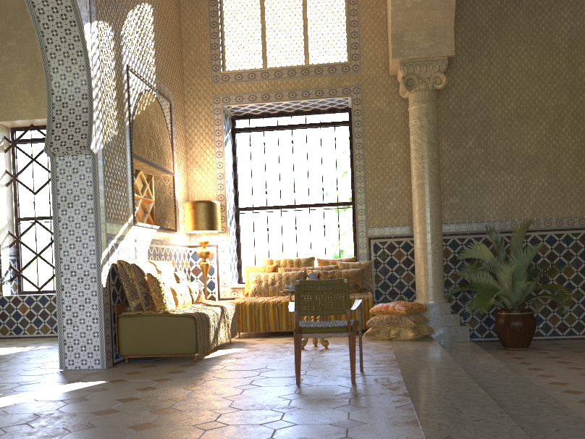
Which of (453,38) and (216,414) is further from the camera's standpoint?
(453,38)

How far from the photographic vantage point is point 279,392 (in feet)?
22.4

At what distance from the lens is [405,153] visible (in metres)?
13.8

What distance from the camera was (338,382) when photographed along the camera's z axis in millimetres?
7350

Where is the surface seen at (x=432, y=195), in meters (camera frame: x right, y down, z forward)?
(2.77, -0.47, 12.80)

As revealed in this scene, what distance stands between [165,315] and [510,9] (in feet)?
31.7

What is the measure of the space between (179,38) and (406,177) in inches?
228

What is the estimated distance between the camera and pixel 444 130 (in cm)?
1378

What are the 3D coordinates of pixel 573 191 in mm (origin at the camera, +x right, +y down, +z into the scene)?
(5807, -567, 13402)

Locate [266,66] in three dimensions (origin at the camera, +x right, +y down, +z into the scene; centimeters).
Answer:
(-57, -337, 1455)

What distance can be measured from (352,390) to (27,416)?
11.0 ft

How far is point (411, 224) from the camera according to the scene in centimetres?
1370

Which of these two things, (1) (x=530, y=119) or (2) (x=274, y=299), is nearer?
(2) (x=274, y=299)

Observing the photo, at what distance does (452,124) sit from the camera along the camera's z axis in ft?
45.2

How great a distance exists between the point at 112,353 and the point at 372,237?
639cm

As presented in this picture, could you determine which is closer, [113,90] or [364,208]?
[113,90]

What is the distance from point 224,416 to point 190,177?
9055 millimetres

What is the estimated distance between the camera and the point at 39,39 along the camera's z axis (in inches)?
366

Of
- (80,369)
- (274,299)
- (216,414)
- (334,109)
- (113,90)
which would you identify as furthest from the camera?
(334,109)

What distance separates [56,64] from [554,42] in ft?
32.4

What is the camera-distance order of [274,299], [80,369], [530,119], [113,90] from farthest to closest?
[530,119] → [274,299] → [113,90] → [80,369]

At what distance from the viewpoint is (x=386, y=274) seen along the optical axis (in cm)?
1369

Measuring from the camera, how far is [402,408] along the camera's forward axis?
5867 mm
